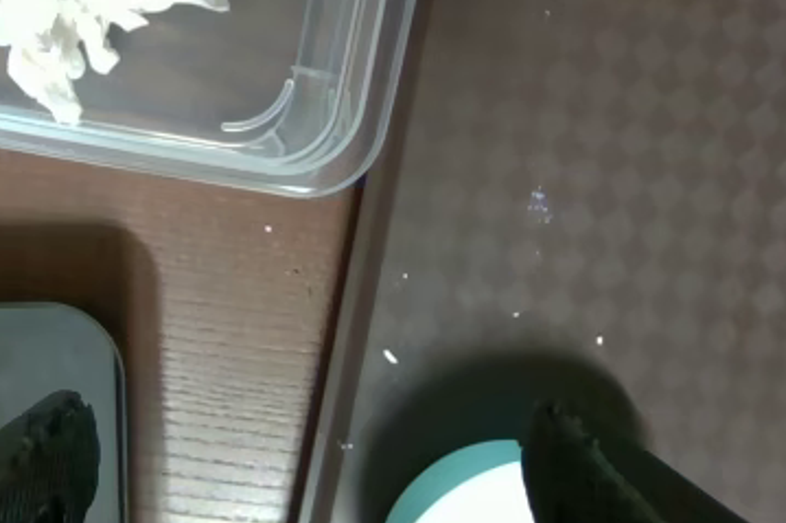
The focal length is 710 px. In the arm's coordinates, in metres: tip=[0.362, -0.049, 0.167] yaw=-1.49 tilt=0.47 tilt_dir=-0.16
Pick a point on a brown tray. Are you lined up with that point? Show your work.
Brown tray: at (708, 79)
Where the gripper would land: (249, 270)
Gap right in the picture ≈ 0.183 m
Gap up in the picture ≈ 0.076 m
Picture right, in the arm's axes = (cos(yaw), sin(yaw)) = (cos(-1.49), sin(-1.49)) = (0.081, -0.997)
Picture up, in the arm's axes = (-sin(yaw), cos(yaw)) = (0.997, 0.081)
Move = gap right · picture right + gap up · picture up = 0.183 · (0.081, -0.997) + 0.076 · (0.997, 0.081) = (0.091, -0.176) m
Goal = tip + move = (0.362, -0.049) + (0.091, -0.176) = (0.453, -0.225) m
Distance to move = √(0.091² + (-0.176)²) = 0.198 m
Lined up (within 0.02 m)? 0.198 ≥ 0.02, so no
